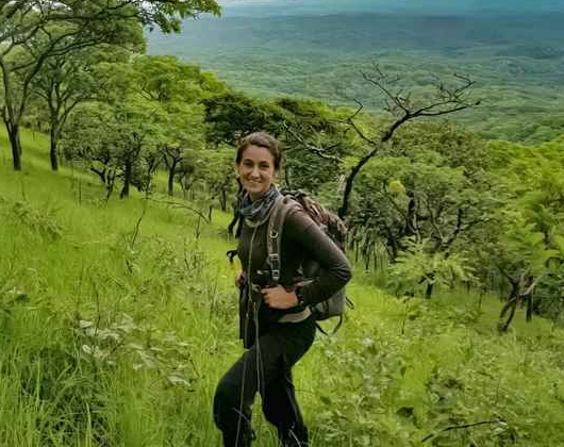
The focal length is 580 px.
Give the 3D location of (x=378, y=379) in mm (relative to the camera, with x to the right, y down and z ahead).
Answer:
(535, 871, 3292)

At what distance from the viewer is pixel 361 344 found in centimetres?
367

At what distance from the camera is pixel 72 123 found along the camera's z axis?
90.5 feet

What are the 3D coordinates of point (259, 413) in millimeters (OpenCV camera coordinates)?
(-137, 1119, 3435)

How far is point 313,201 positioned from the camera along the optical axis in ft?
9.37

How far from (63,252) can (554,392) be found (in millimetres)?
5377

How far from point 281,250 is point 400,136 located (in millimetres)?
27343

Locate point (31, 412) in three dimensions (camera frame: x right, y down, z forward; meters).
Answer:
(-1.14, 0.86, 2.59)

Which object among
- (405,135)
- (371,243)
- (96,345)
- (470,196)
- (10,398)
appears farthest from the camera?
(371,243)

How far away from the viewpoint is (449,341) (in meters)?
6.77

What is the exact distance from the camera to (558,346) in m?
15.2

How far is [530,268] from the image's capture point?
533 cm

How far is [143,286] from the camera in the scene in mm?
4715

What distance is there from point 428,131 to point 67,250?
89.1ft

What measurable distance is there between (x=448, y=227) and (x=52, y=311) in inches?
1091

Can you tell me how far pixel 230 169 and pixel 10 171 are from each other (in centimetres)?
1442

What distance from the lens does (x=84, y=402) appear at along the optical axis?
2.91m

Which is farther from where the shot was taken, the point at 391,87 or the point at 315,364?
the point at 391,87

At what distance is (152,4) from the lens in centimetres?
1317

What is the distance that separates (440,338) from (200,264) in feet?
9.71

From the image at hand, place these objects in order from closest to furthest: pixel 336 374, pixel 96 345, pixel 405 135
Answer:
pixel 96 345, pixel 336 374, pixel 405 135

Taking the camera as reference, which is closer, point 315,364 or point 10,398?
point 10,398

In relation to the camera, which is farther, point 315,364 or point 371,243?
point 371,243
